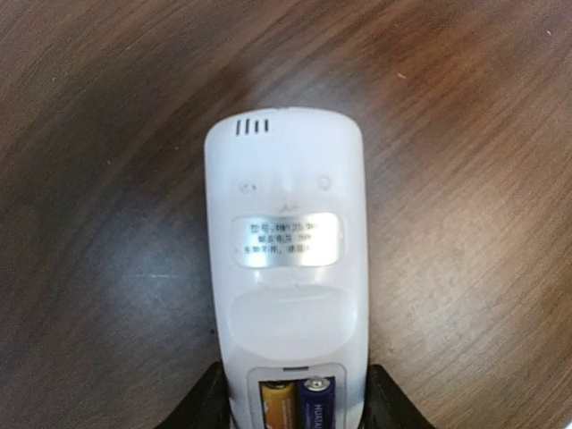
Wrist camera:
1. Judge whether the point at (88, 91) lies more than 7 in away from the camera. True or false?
false
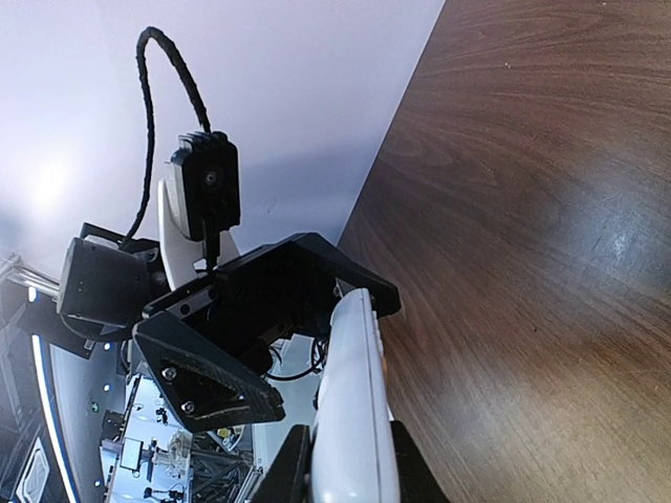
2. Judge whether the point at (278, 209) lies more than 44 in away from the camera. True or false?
false
